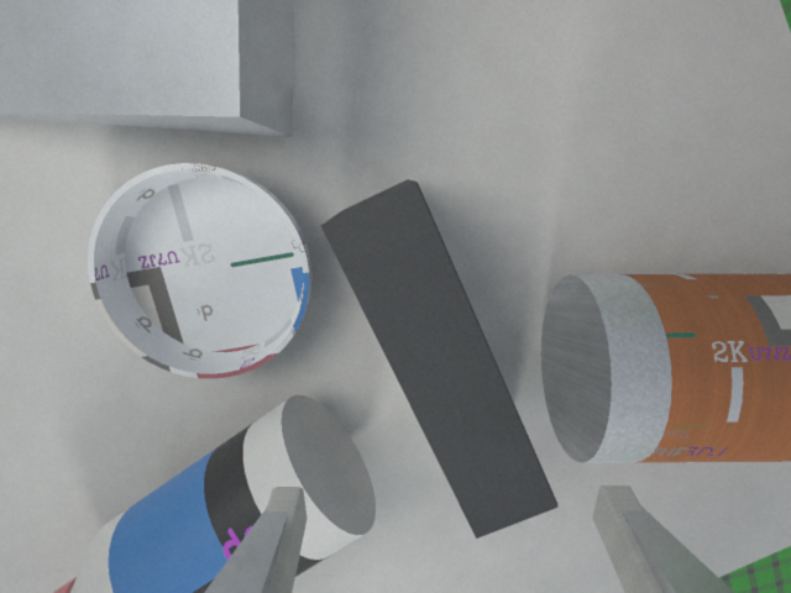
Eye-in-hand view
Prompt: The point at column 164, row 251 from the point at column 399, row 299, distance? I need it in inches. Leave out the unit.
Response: 3.6

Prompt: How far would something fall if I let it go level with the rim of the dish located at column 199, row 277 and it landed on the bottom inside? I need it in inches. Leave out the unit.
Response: 0.5

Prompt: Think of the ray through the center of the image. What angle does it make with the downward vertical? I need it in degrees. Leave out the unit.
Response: 14

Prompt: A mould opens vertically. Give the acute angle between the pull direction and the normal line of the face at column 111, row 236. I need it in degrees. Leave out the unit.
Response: 81

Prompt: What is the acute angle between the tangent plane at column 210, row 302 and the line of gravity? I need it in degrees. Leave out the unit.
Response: 90

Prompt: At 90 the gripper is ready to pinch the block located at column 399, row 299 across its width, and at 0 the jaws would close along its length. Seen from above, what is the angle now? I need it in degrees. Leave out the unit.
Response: 66

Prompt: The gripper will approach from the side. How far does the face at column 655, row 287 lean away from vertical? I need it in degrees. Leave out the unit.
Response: 17

